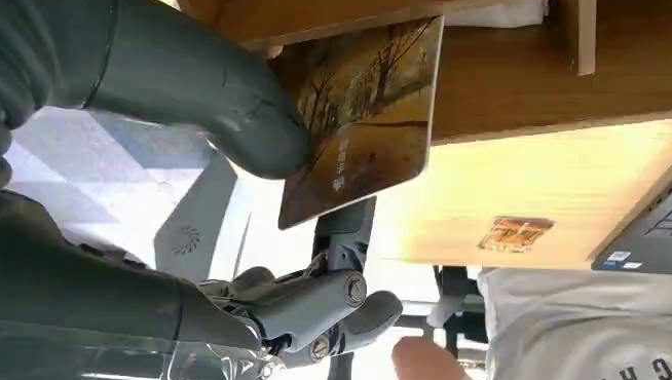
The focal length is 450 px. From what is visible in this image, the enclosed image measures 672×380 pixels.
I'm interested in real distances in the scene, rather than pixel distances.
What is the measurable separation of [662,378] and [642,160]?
0.495m

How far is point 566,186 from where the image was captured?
1.305 ft

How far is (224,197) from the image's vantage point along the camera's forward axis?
4.844ft

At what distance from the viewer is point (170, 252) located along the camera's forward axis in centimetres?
134.1

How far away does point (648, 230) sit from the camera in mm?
430

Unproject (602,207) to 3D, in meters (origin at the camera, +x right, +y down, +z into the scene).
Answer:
(0.251, 0.017, 0.426)

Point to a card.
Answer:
(366, 114)

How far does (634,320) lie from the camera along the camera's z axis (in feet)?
2.393

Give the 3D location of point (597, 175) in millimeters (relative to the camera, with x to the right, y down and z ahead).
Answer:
(218, -12, 377)

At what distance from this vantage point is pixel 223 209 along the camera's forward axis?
1.434 metres

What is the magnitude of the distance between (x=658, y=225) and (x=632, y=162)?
102 millimetres

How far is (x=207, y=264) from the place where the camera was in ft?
4.270

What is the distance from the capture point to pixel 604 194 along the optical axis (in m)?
0.403
